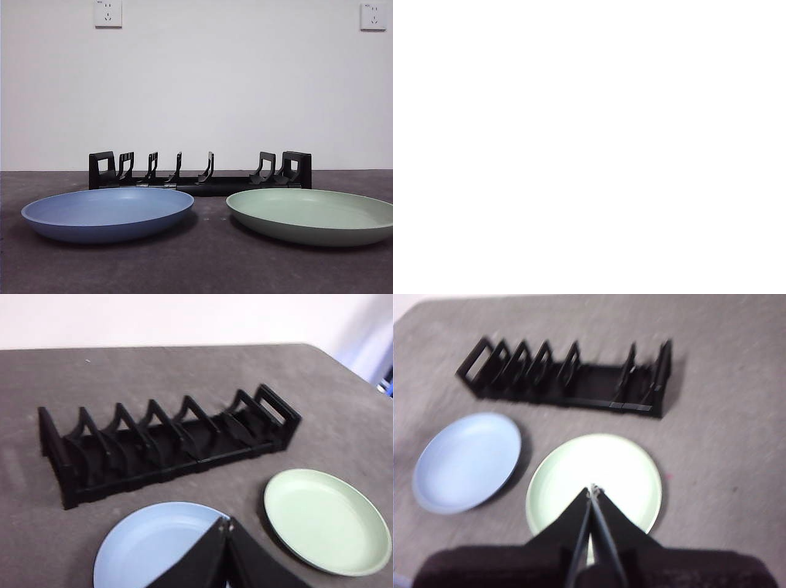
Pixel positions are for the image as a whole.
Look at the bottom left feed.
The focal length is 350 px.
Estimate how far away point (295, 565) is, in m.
0.479
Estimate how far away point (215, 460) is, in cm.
57.1
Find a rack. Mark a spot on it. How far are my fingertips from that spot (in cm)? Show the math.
Where the fingertips would meet: pixel (226, 529), depth: about 13.3 cm
Rack: pixel (167, 438), depth: about 55.1 cm
Forward = object depth - fingertip depth = 55.1 - 13.3 = 41.8 cm
Right of the fingertips: about -9.3 cm
Down from the fingertips: about -5.8 cm
Straight-line distance = sqrt(forward^2 + right^2 + down^2) = sqrt(41.8^2 + (-9.3)^2 + (-5.8)^2) = 43.2 cm
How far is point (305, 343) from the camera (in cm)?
115.0
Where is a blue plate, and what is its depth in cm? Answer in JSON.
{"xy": [154, 546], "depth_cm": 43.8}
